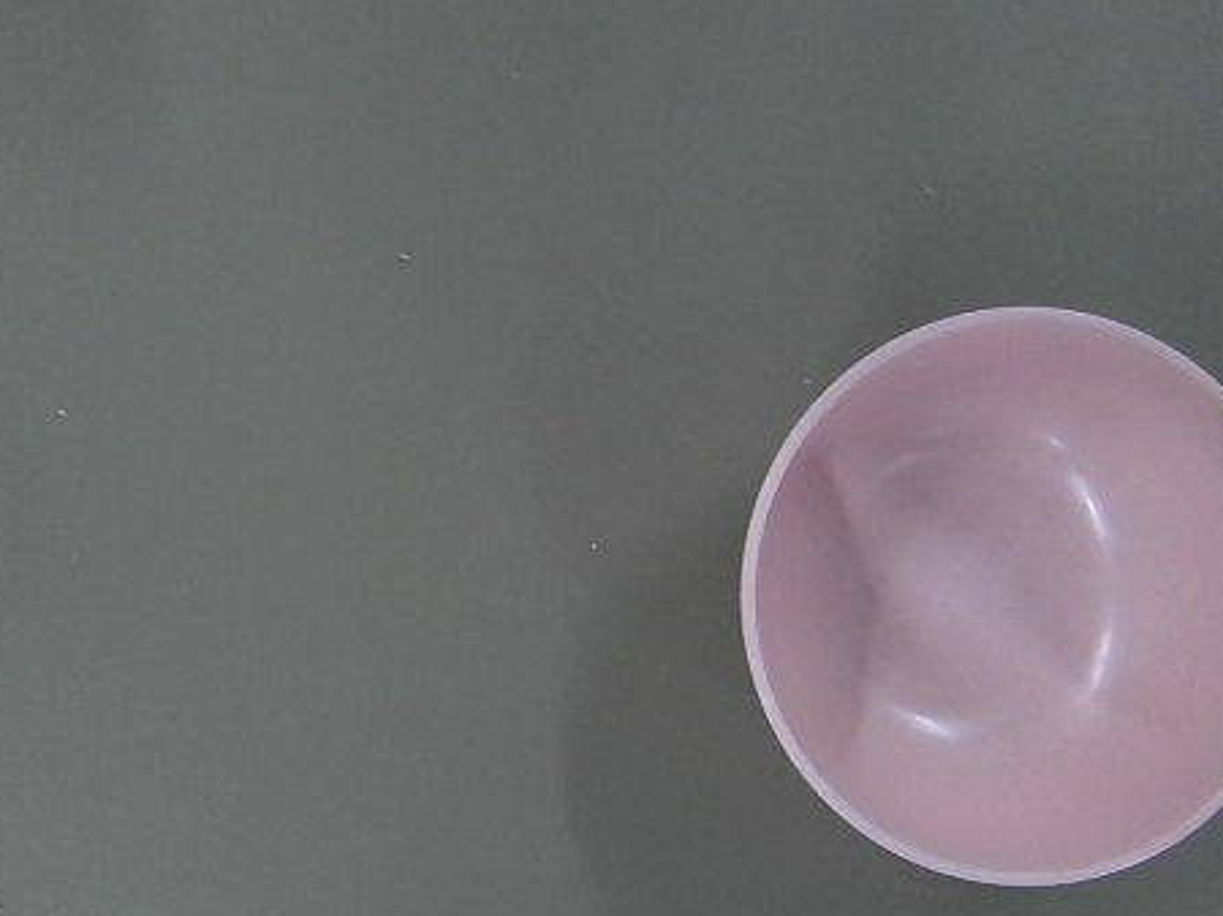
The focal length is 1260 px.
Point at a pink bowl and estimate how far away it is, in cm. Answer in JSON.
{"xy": [1025, 574], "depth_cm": 34.0}
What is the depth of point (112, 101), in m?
0.339
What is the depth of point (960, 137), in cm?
34.9
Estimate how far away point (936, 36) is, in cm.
34.9
